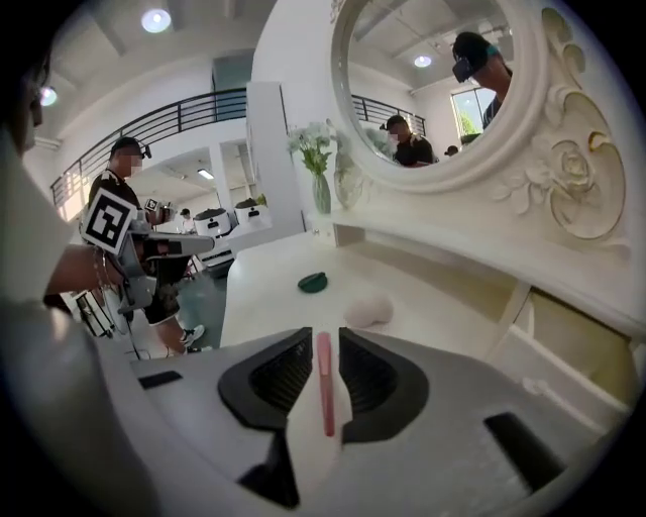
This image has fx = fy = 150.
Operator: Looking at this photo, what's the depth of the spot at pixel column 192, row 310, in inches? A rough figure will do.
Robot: That's 58 in.
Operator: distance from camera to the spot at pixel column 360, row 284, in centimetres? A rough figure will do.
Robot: I'd estimate 25 cm.
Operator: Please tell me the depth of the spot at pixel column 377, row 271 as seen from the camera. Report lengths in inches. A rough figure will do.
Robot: Looks like 11 in.
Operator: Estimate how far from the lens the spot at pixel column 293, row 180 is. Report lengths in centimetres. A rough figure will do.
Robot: That's 105 cm.
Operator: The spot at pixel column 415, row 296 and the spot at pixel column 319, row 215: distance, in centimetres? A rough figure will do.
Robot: Around 36 cm, point to point.
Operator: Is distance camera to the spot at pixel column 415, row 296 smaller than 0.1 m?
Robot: No.
